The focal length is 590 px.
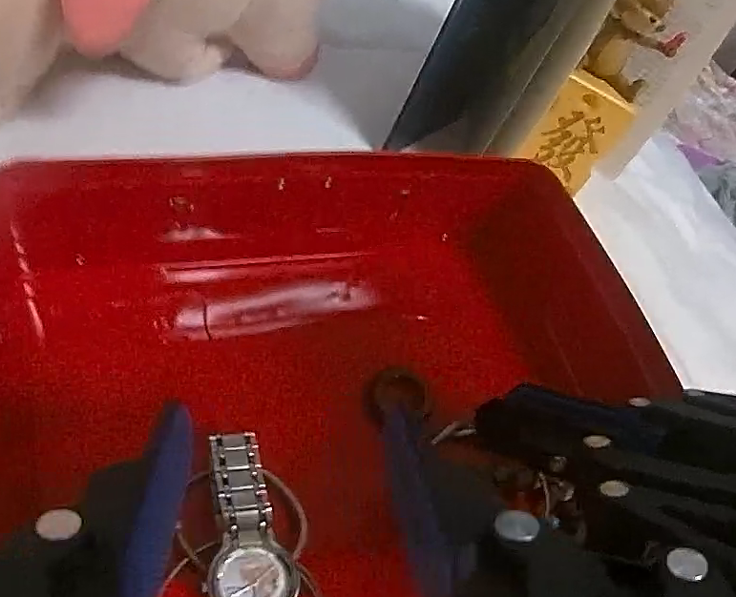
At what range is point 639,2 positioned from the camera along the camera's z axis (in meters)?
0.300

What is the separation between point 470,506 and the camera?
0.090 metres

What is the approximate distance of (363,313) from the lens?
0.898 ft

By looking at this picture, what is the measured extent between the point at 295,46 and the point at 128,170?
0.183m

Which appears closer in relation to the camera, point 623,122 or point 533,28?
point 533,28

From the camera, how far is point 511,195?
28.8 cm

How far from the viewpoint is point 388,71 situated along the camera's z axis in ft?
1.354

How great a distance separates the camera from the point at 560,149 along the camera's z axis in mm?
365

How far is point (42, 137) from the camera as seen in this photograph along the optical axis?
261mm

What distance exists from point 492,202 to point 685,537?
0.698 ft

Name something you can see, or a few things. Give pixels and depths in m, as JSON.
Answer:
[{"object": "red tray", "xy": [95, 240], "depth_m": 0.216}, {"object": "silver watch", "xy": [250, 555], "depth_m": 0.176}, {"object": "yellow cheese block", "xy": [601, 116], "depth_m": 0.345}, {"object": "open book", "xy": [563, 11], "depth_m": 0.261}]

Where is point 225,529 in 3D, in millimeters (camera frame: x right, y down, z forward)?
(-45, 76, 177)

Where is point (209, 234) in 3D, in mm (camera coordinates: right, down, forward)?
(-66, -27, 238)

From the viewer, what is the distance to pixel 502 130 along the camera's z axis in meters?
0.316

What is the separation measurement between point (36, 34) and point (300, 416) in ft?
0.659

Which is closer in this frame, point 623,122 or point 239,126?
point 239,126

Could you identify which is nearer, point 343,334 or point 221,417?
point 221,417
